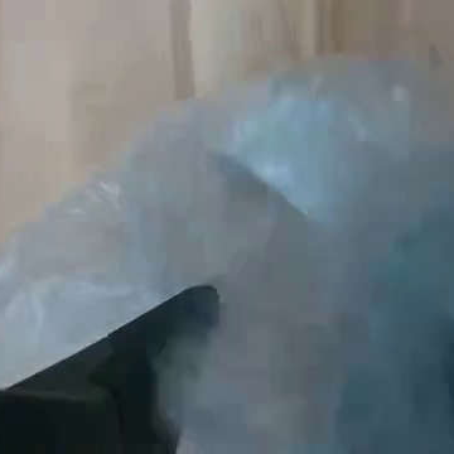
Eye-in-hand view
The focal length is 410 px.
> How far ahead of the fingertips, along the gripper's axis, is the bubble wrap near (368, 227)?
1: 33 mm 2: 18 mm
1
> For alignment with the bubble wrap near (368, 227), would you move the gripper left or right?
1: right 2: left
1
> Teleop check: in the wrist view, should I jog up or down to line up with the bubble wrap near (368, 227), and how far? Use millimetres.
8 mm up.
